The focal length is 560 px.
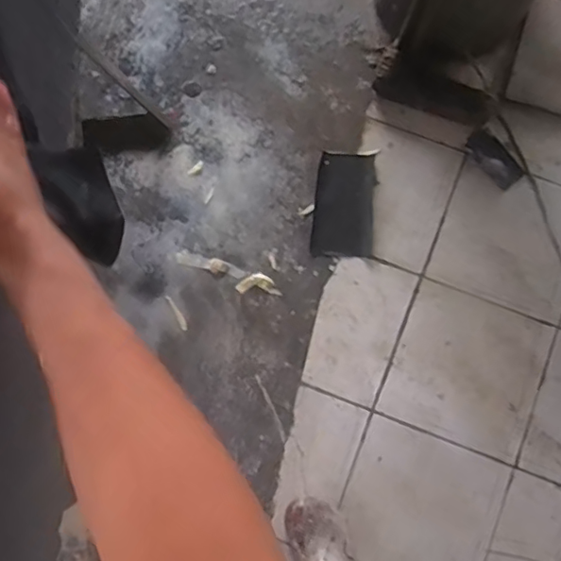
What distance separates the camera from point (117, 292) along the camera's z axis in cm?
124.5

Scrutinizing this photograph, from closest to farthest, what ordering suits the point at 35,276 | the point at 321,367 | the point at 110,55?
the point at 35,276 < the point at 321,367 < the point at 110,55

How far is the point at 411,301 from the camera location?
123.5 cm

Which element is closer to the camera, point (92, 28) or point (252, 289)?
point (252, 289)

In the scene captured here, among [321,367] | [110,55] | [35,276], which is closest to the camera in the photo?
[35,276]

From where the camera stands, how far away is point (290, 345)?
3.980 feet

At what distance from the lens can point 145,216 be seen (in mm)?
1282

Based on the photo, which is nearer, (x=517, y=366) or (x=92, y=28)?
(x=517, y=366)

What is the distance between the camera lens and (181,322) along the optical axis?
1233 mm

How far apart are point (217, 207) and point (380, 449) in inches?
25.16

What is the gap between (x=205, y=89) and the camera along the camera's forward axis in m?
1.351

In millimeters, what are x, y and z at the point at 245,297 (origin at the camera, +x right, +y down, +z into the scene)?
(-78, 36, 1235)

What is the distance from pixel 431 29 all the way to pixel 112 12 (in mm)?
779

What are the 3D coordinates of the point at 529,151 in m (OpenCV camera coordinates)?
(0.584, -0.303, 1.319)

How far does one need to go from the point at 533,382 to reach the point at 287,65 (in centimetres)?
92.2

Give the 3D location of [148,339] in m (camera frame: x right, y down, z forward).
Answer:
(-0.287, 0.128, 1.222)

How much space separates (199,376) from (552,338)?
0.772m

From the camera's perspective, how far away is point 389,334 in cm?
121.7

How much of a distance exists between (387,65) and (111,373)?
117.5 cm

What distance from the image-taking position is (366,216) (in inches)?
49.11

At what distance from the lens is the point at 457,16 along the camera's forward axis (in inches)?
46.17

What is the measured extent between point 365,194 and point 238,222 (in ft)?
0.971

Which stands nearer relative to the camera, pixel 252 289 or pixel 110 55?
pixel 252 289
